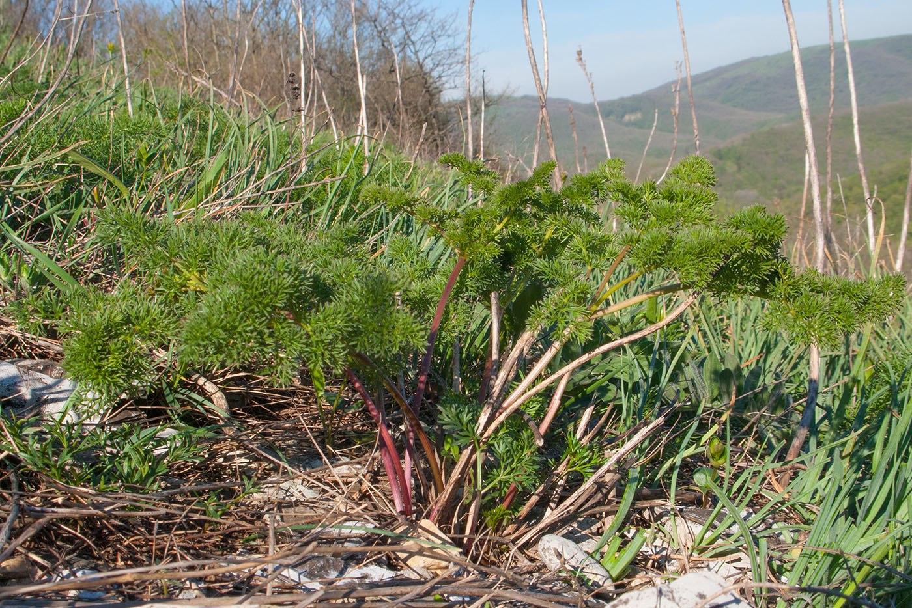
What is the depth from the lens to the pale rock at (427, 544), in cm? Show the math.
Opposite edges: (401, 527), (446, 568)
Real span across the view ≈ 13.6 cm
Span in the image = √((446 − 401)² + (568 − 527)²) = 61 px
Focal length ≈ 590 px
Depth = focal length × real span / span in the image = 590 × 13.6 / 61 = 131.5 cm
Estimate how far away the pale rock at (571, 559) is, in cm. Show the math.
Opposite edges: (538, 550), (607, 571)
Real span across the view ≈ 16.9 cm
Span in the image = √((607 − 538)² + (571 − 550)²) = 72 px
Depth = focal length × real span / span in the image = 590 × 16.9 / 72 = 138.5 cm
